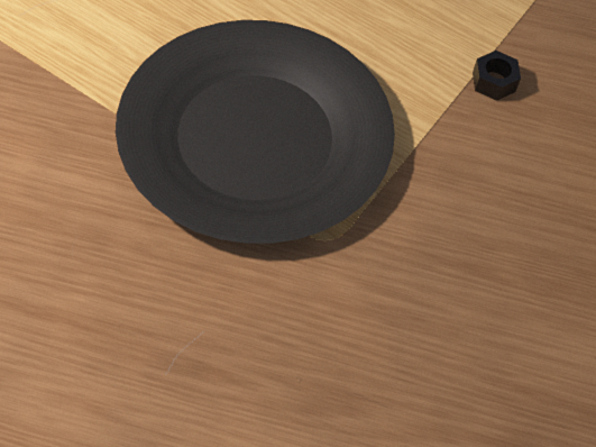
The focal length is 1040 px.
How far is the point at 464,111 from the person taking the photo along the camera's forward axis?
0.641 m

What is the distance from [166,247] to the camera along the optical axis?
57.5 centimetres

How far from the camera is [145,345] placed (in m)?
0.544

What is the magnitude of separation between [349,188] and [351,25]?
0.445ft

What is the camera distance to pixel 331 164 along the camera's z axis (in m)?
0.605

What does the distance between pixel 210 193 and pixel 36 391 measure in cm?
14.5

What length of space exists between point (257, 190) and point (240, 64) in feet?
0.298

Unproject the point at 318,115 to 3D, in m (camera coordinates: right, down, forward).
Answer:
(0.012, -0.065, 0.626)

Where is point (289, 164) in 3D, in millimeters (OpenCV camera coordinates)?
(-5, -34, 605)

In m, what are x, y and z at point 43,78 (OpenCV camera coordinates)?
(-0.155, -0.089, 0.632)

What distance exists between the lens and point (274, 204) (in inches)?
23.07

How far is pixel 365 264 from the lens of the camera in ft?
1.898

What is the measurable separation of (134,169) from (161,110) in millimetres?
48

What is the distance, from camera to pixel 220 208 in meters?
0.578

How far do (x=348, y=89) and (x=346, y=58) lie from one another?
21 mm

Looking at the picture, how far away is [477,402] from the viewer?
0.540 m

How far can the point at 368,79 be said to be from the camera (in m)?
0.629
